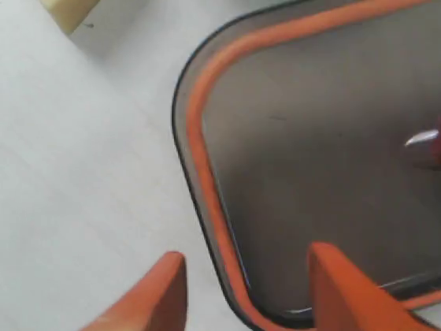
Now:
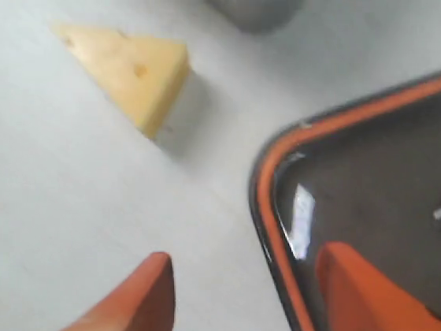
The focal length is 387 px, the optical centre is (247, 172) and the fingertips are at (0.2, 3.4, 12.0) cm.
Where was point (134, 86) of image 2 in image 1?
out of view
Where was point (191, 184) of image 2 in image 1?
[111, 93]
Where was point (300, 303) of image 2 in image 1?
[227, 245]
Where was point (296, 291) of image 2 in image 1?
[224, 234]
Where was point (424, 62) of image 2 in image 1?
out of view
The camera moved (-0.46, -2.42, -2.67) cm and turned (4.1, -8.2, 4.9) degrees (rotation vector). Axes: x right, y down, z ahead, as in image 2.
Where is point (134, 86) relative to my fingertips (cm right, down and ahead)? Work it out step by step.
In image 1: out of view, so can't triangulate
Depth by eye ~ 19.4 cm
Right of the camera = (x - centre x) * depth / focal length = (134 - 247) * 19.4 / 387 = -5.7 cm
Down from the camera = (y - centre y) * depth / focal length = (86 - 172) * 19.4 / 387 = -4.3 cm
Offset = (right, down, depth) - fingertips = (-5.7, -4.3, 19.4) - (0.2, 3.4, 12.0) = (-5.9, -7.7, 7.4) cm
Is that point where the fingertips would close? no
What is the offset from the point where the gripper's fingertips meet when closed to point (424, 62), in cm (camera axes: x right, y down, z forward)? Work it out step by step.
In image 1: out of view, so can't triangulate
Depth by eye ~ 24.0 cm
Right of the camera = (x - centre x) * depth / focal length = (424 - 247) * 24.0 / 387 = 11.0 cm
Down from the camera = (y - centre y) * depth / focal length = (62 - 172) * 24.0 / 387 = -6.8 cm
Offset = (right, down, depth) - fingertips = (11.0, -6.8, 24.0) - (0.2, 3.4, 12.0) = (10.8, -10.2, 12.0) cm
Is that point where the fingertips would close? no
